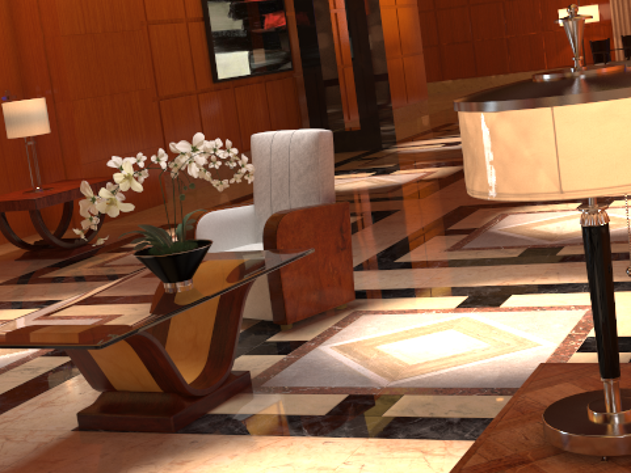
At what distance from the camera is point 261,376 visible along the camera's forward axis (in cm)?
514

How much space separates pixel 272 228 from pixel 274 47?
29.8 ft

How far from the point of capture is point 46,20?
1065 centimetres

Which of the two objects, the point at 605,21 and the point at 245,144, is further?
the point at 605,21

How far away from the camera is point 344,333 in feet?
18.7

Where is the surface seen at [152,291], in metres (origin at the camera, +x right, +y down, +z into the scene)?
(-0.67, 0.23, 4.81)

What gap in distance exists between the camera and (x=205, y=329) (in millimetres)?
5021

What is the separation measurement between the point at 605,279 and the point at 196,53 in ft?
36.9

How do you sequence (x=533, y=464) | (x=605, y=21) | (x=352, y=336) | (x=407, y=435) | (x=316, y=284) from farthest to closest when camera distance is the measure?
(x=605, y=21)
(x=316, y=284)
(x=352, y=336)
(x=407, y=435)
(x=533, y=464)

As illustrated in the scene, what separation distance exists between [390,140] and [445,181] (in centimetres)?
422

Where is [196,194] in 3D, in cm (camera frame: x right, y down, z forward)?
(-128, -45, 1248)

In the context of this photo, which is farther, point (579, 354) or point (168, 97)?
point (168, 97)

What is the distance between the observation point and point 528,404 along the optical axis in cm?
243

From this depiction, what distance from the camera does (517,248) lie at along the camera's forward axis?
7.22 m

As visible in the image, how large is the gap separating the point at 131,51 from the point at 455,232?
192 inches

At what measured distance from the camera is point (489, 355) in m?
4.98

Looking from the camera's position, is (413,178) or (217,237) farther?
(413,178)

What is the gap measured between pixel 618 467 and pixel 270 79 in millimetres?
12860

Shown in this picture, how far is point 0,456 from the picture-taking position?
4.54 metres

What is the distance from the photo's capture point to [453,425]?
4.18 meters

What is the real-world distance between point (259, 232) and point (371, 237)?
199 cm

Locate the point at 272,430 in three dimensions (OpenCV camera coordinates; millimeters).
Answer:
(-161, 728, 4398)

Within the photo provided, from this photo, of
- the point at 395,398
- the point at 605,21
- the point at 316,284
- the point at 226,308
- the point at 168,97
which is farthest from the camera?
the point at 605,21
